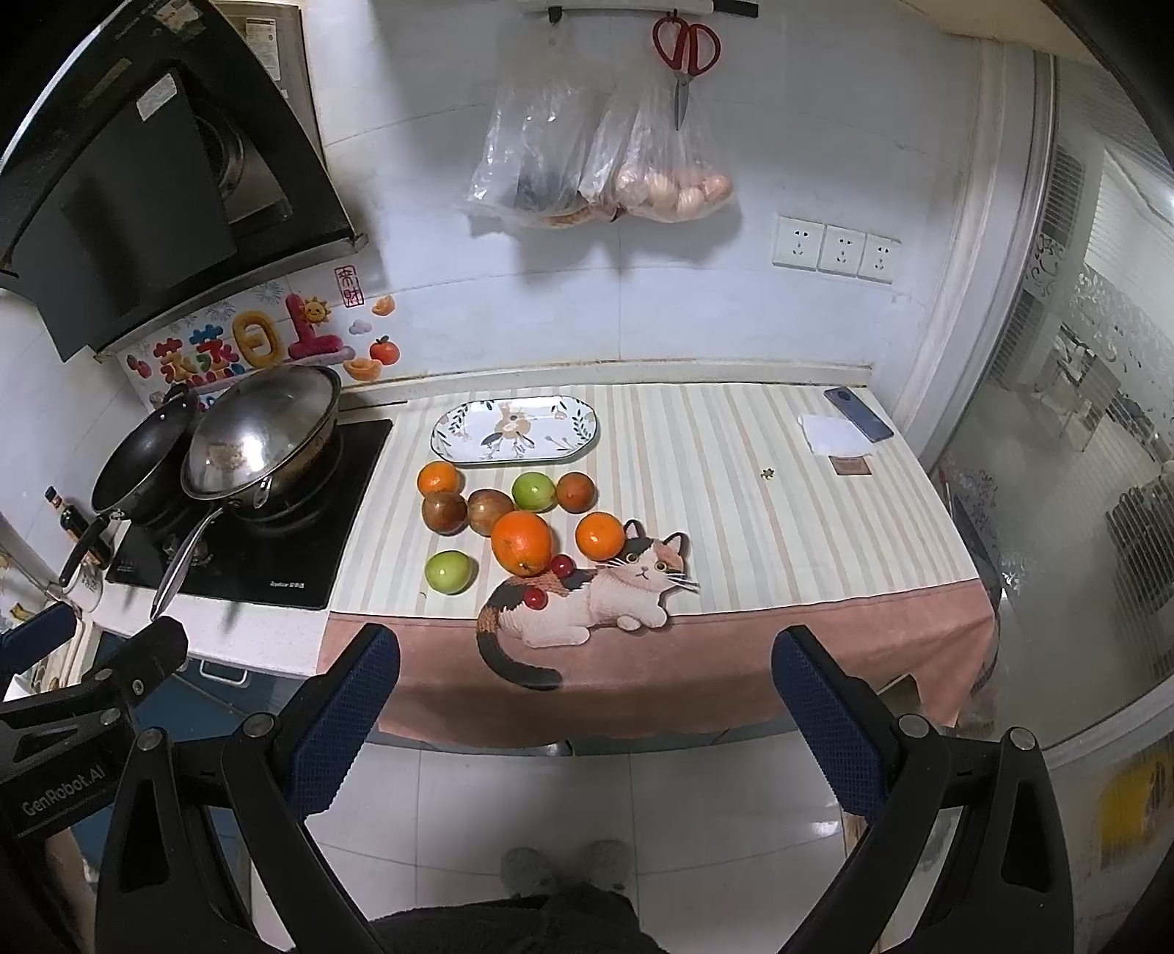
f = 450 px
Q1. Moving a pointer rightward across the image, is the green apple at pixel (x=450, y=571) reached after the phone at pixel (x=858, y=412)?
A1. no

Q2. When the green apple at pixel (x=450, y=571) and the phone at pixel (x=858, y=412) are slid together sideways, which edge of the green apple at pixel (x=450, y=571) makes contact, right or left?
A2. right

